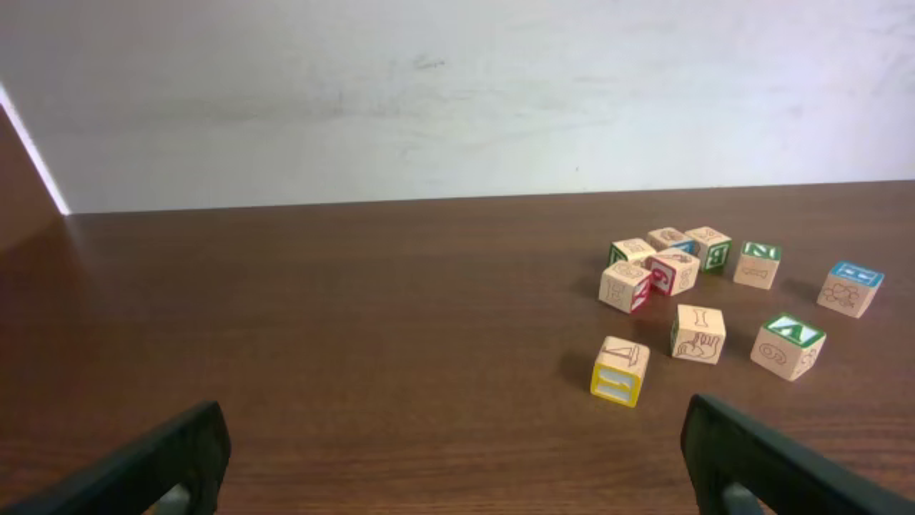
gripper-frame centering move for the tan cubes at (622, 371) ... 4 in to the right / 5 in down
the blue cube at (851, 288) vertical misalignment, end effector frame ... 5 in down
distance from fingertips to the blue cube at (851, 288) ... 17 in
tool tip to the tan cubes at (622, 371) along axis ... 7 in
